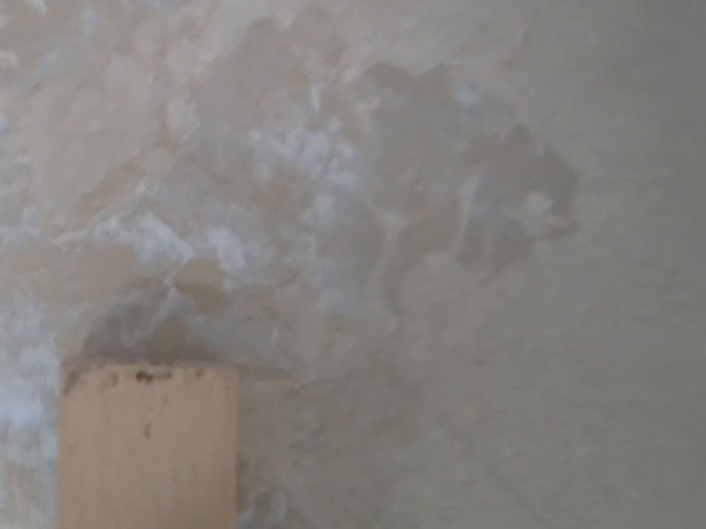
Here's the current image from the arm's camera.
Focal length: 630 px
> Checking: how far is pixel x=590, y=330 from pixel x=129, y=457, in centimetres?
7.5
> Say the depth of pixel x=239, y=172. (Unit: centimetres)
10.1
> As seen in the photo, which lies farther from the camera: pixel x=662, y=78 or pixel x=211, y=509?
pixel x=662, y=78
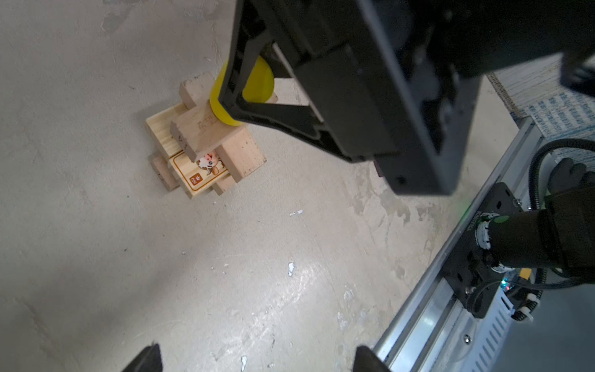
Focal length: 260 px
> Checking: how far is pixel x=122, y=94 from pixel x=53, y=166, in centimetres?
7.5
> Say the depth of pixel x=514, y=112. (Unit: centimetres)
55.7
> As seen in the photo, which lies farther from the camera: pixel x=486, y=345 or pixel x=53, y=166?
pixel x=486, y=345
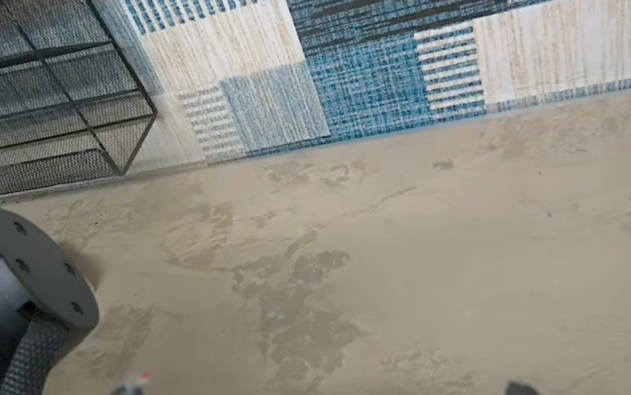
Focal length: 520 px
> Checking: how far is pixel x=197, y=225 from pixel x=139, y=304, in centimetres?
11.2
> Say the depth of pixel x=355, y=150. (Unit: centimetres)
65.9
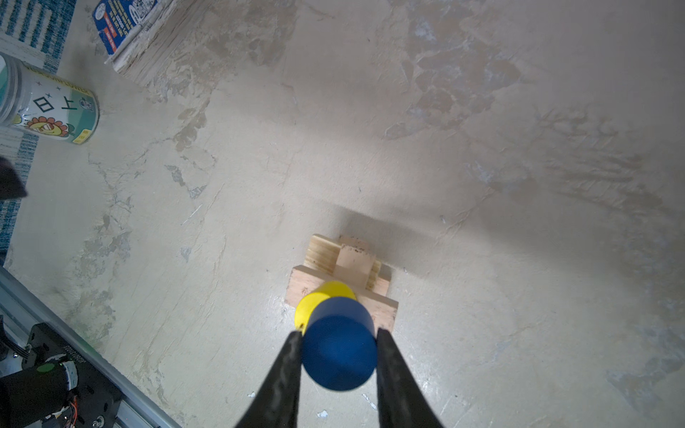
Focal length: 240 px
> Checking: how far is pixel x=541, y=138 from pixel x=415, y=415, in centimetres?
21.9
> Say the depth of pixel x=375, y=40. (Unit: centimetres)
23.7
